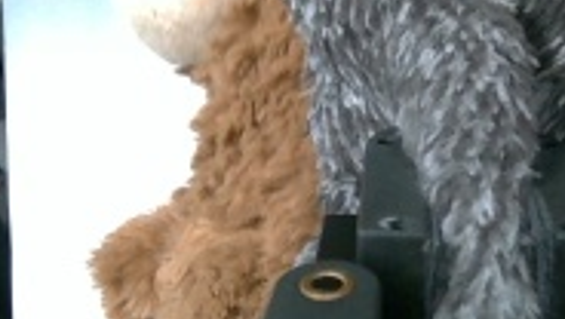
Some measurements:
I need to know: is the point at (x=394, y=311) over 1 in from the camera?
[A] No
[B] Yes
B
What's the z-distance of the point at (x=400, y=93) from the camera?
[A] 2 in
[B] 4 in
B
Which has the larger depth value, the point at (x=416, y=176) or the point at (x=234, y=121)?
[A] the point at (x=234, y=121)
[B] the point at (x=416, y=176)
A
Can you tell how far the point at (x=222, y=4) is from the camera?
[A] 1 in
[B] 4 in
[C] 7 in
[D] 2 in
C
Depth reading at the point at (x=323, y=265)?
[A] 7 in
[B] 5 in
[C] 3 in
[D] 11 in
C
